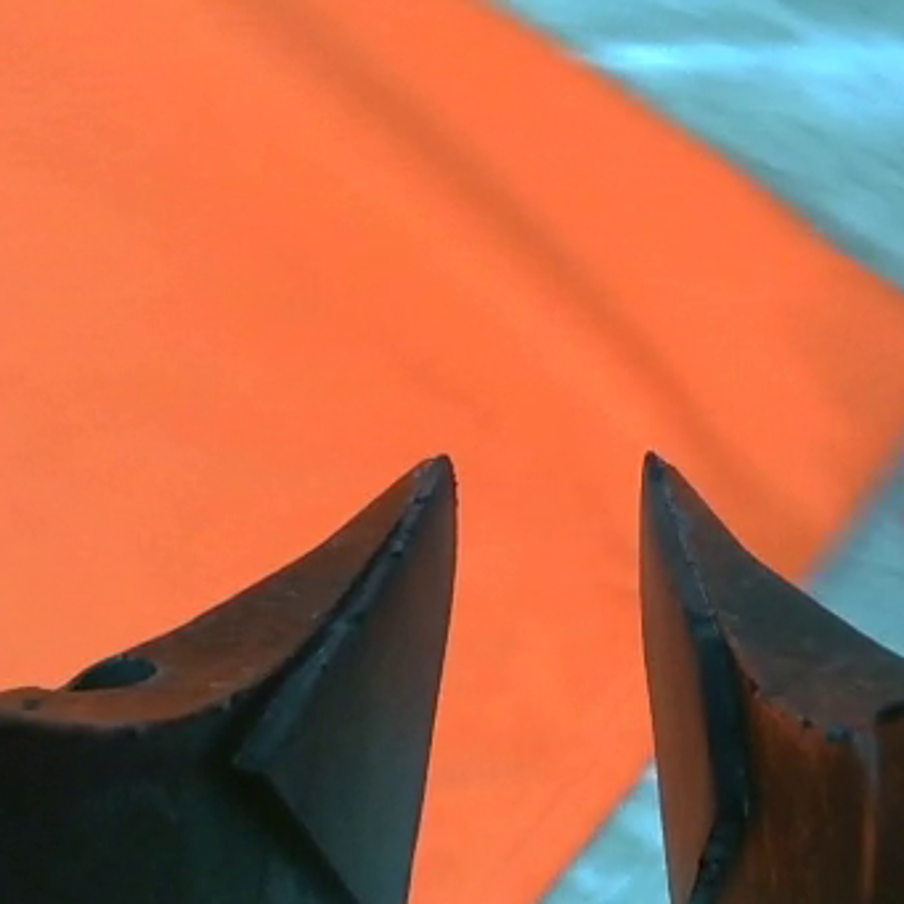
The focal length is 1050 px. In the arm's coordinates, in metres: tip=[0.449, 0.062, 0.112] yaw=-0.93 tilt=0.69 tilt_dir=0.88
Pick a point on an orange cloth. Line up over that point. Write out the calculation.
Orange cloth: at (149, 213)
Going straight down, the gripper lands at: (645, 344)
Error right in the image ~ -0.126 m
Error up in the image ~ 0.029 m
Image right, in the arm's axes = (cos(yaw), sin(yaw)) = (cos(-0.93), sin(-0.93)) = (0.598, -0.802)
Image up, in the arm's axes = (-sin(yaw), cos(yaw)) = (0.802, 0.598)
Move = error right * image right + error up * image up = -0.126 * (0.598, -0.802) + 0.029 * (0.802, 0.598) = (-0.052, 0.118) m
Goal = tip + move = (0.449, 0.062) + (-0.052, 0.118) = (0.397, 0.180) m
Length of the move = sqrt((-0.052)**2 + 0.118**2) = 0.129 m
Lined up before the move (within 0.02 m)? 0.129 >= 0.02, so no
